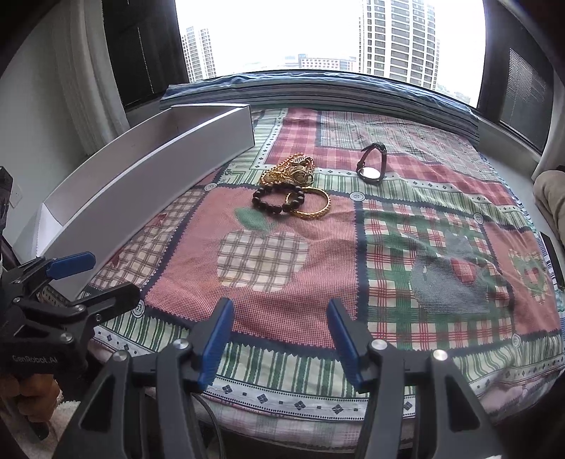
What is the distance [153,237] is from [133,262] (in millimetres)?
58

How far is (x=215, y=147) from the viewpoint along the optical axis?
36.7cm

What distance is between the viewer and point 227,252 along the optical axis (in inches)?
10.48

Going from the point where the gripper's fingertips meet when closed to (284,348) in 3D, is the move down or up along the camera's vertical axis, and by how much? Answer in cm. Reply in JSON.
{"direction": "down", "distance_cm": 6.1}

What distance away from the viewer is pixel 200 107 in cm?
43.0

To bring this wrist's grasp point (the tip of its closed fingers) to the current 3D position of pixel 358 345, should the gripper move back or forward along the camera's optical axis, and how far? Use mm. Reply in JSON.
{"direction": "back", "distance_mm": 52}

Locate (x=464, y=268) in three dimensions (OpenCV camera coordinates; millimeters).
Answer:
(244, 33, 207)

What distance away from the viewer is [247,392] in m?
0.160

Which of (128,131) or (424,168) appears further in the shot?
(128,131)

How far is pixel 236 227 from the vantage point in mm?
293

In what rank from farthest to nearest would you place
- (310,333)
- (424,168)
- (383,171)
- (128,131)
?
(128,131) → (424,168) → (383,171) → (310,333)

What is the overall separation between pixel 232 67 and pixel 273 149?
59.6cm

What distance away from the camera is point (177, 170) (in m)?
0.323

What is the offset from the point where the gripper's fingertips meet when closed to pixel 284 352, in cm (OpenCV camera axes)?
(0.4, 6.4, 5.4)

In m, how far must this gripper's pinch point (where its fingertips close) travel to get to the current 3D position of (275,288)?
0.090

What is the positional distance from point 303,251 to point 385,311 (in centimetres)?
11.8

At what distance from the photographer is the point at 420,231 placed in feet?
0.862

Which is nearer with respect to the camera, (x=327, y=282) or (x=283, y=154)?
(x=327, y=282)

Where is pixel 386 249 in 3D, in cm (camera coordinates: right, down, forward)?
(13.3, 0.7, 24.6)

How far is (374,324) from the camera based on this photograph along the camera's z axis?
19.4 centimetres

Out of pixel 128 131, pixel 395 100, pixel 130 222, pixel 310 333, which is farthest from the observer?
pixel 395 100

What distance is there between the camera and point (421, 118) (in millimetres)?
500

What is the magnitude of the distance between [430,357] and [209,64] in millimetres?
1057

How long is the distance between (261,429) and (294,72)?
0.851 metres

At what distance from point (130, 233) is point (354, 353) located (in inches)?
14.06

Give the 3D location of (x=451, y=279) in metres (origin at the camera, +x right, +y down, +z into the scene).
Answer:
(0.216, 0.044, 0.208)

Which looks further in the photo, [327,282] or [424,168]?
[424,168]
